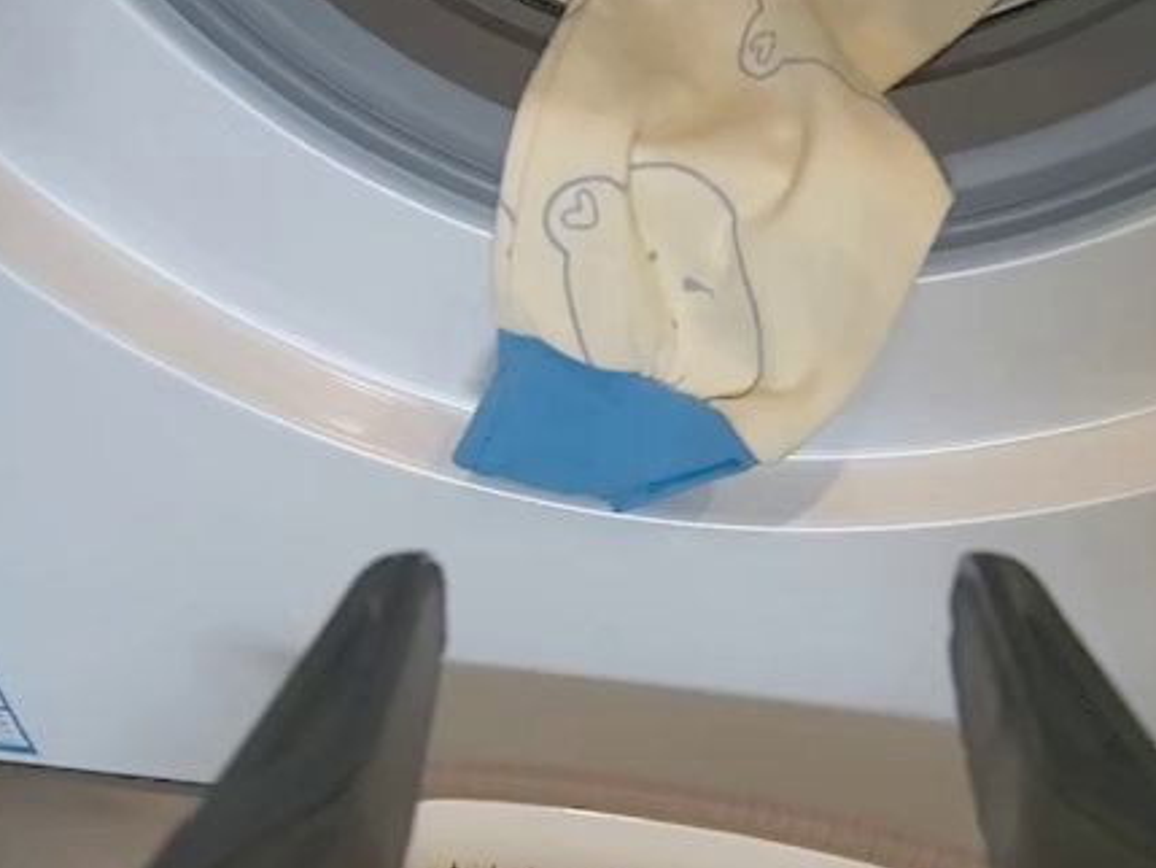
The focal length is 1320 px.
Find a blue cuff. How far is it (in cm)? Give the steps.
Pixel: (588, 432)
Endpoints: (483, 398), (711, 479)
Size in the image = sqrt((711 - 483)^2 + (479 - 398)^2) = 242 px
True size: about 6.1 cm
Depth = focal length * true size / size in the image = 1320 * 6.1 / 242 = 33.3 cm
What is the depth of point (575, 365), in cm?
31.9
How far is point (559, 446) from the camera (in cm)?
33.0
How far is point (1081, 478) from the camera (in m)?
0.350
